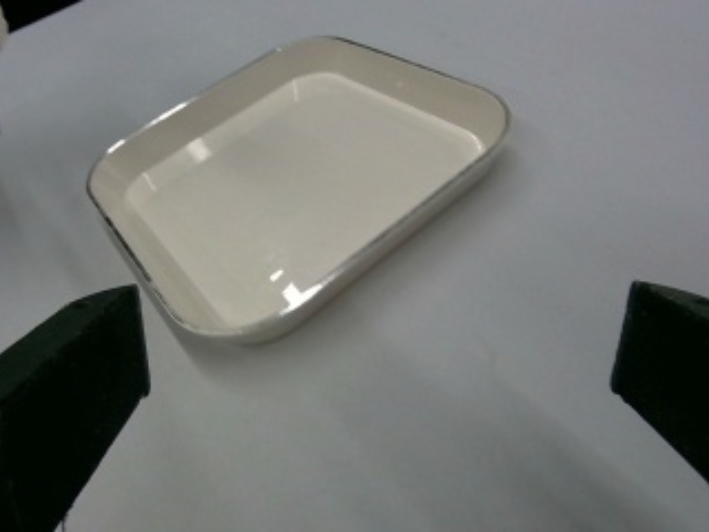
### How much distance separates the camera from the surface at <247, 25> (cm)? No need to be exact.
34

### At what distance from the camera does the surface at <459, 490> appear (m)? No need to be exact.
0.12

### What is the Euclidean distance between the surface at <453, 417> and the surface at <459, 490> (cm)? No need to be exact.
2

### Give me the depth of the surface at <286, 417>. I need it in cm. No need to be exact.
14

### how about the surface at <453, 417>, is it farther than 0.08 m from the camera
yes

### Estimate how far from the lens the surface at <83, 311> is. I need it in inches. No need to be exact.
3

